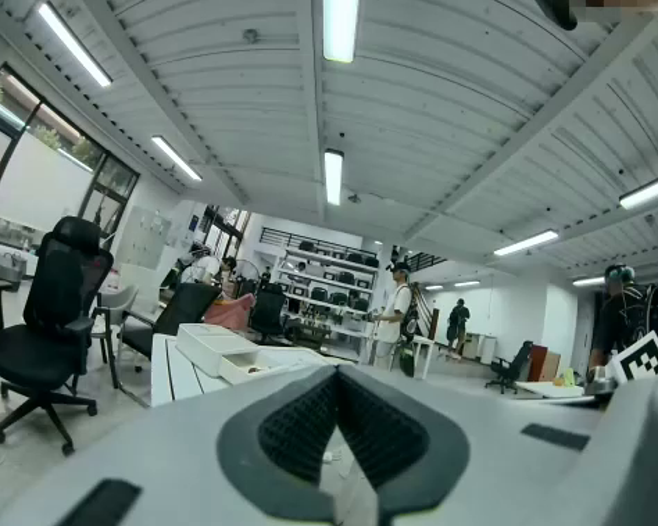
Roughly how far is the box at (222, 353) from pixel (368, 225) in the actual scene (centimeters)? 419.1 centimeters.
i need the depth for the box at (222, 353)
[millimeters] 553 millimeters.
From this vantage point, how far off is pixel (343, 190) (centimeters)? 336.9 centimeters.
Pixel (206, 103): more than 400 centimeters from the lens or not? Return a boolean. False
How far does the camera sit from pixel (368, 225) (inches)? 174.4 inches.
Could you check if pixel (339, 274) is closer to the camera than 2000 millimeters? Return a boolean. False
